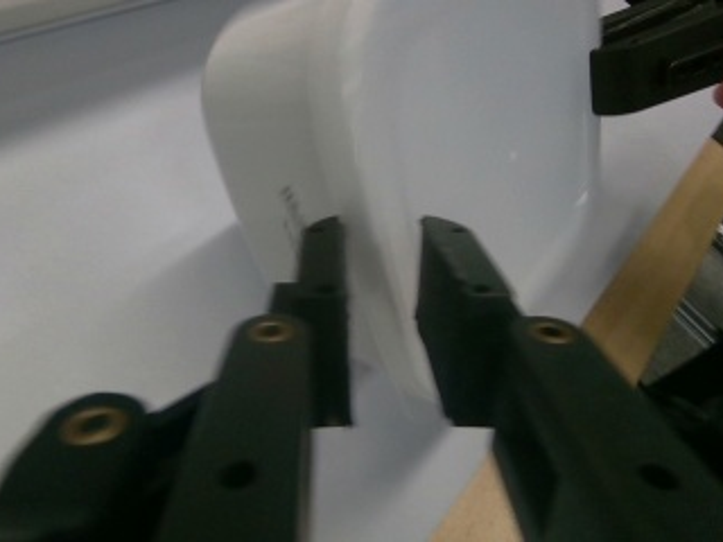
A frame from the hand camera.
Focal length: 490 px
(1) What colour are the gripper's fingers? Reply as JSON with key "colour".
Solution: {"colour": "black"}
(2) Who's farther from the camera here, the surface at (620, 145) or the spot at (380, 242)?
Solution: The surface at (620, 145).
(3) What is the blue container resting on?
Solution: The container is white, and it's on a white surface.
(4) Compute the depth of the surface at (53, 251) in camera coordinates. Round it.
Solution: 16 centimeters.
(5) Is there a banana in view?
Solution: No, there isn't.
